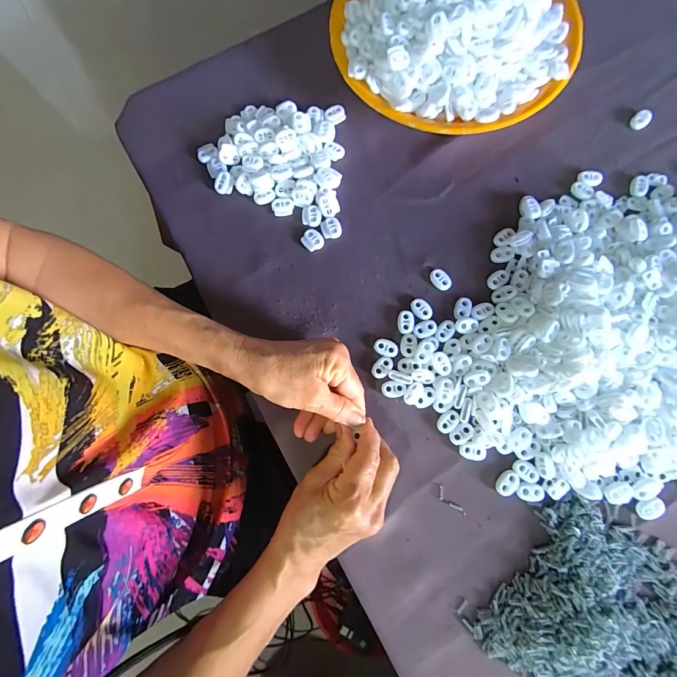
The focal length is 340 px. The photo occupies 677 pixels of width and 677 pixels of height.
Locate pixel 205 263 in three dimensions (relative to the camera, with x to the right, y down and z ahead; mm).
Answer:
(-134, -76, 347)

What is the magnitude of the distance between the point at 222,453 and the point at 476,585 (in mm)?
251

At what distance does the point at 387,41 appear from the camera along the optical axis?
12.69 inches

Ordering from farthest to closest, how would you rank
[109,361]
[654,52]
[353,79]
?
[654,52], [353,79], [109,361]

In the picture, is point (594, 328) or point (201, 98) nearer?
point (594, 328)

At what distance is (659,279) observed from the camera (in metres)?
0.303

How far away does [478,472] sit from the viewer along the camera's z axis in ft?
0.999

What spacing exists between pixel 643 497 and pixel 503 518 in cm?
12.0

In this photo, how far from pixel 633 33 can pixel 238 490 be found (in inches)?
26.35

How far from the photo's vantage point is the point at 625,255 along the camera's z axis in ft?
1.049

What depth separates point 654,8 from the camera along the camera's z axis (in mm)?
398

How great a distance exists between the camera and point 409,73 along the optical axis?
319mm

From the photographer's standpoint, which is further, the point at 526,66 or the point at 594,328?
the point at 526,66

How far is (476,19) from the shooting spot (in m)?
0.308

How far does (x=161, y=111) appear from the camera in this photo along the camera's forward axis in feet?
1.247

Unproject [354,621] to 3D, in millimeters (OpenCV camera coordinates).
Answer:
(34, 589, 715)

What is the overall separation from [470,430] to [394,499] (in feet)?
0.297

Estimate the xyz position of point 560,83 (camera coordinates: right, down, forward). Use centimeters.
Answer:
(21.3, -24.4, 32.9)

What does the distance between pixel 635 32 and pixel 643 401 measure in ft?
1.372

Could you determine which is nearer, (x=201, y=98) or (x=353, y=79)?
(x=353, y=79)

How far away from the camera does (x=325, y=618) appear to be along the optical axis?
0.722 metres

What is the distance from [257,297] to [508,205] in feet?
0.886

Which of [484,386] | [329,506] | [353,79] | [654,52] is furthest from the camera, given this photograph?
[654,52]
